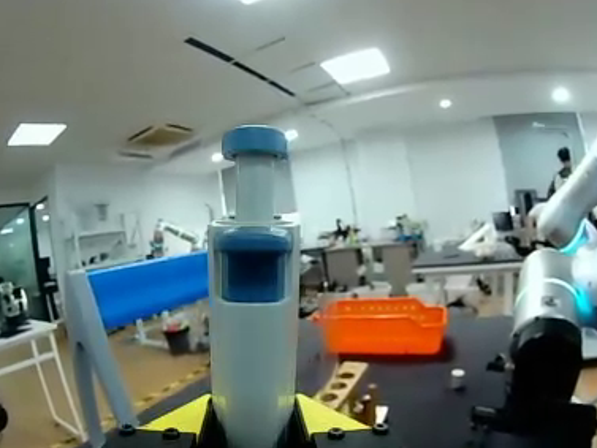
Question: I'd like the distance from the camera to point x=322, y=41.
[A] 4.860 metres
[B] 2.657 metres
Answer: [B] 2.657 metres

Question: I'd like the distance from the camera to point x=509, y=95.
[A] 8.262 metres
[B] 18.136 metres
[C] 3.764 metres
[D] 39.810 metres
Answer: [C] 3.764 metres

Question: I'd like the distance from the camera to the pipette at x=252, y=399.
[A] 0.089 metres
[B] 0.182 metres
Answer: [A] 0.089 metres

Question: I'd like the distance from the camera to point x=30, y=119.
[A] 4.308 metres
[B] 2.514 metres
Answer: [B] 2.514 metres

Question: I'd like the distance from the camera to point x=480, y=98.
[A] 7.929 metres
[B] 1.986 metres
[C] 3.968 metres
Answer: [C] 3.968 metres

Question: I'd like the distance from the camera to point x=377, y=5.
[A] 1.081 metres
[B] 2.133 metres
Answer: [B] 2.133 metres

